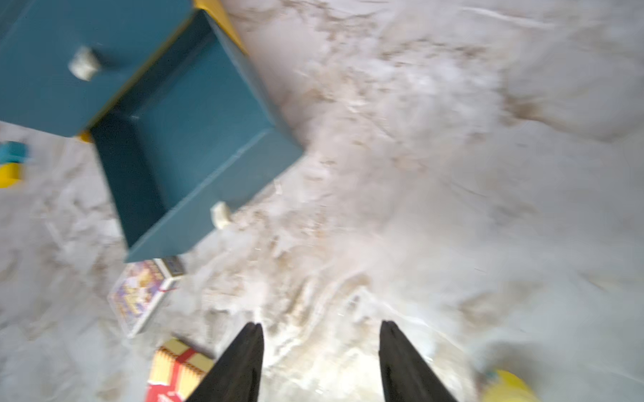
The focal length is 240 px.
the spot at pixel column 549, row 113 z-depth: 177 millimetres
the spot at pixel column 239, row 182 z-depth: 217 millimetres
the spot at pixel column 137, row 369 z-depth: 289 millimetres
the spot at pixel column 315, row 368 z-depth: 218 millimetres
